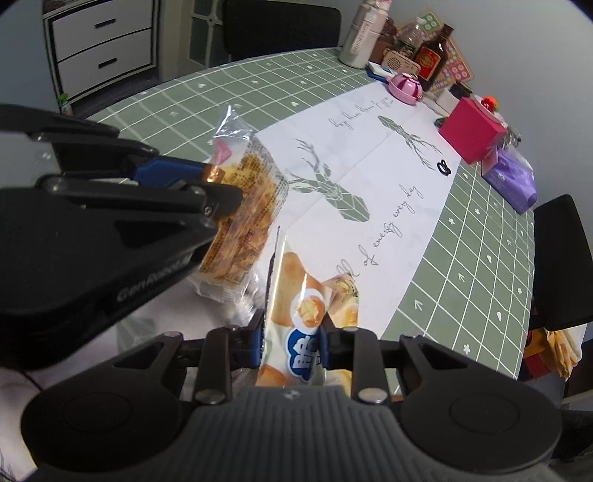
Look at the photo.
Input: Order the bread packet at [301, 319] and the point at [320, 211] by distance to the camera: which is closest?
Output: the bread packet at [301, 319]
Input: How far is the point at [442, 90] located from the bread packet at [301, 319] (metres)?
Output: 0.896 m
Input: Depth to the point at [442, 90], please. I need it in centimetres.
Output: 67.0 cm
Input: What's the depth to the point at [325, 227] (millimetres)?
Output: 326 mm
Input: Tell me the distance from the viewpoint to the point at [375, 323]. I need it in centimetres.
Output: 28.2 cm
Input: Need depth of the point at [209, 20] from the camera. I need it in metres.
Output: 1.160 m
